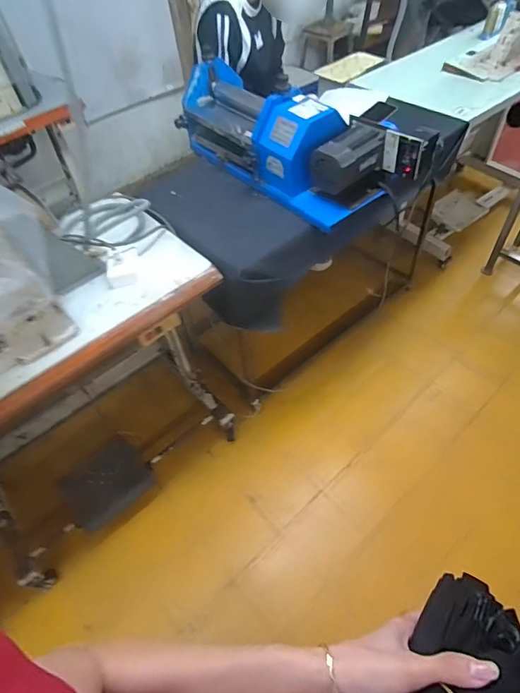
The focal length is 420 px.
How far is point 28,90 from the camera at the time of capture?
5.577ft

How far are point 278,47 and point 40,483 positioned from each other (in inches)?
67.10

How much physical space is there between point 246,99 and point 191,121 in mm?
203

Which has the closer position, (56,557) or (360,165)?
(360,165)

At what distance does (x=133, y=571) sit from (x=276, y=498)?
497 millimetres

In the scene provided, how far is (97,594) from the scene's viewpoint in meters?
1.23

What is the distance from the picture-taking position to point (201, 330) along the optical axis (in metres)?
1.48

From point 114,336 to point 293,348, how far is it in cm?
87.0

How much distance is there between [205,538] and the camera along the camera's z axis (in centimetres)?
134.9

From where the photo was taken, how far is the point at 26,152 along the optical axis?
191.1 cm

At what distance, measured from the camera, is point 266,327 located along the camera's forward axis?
1.13 metres

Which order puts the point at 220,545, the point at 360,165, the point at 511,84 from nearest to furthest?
the point at 360,165 < the point at 220,545 < the point at 511,84

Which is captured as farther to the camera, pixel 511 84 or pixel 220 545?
pixel 511 84

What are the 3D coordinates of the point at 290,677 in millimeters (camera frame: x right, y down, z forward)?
(24, 259, 328)

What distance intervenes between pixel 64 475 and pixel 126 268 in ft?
2.59

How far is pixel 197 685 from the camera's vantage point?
337 mm

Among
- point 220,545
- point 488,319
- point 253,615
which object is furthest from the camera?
point 488,319

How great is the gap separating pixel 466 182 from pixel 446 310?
0.96 meters

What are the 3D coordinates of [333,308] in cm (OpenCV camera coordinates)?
(31.4, -16.4, 178.7)

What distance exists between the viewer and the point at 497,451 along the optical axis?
1.50 m

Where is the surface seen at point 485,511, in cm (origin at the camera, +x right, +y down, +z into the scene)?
(76.1, 56.0, 141.8)

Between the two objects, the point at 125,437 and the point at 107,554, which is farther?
the point at 125,437

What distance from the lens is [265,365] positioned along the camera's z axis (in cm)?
164.5
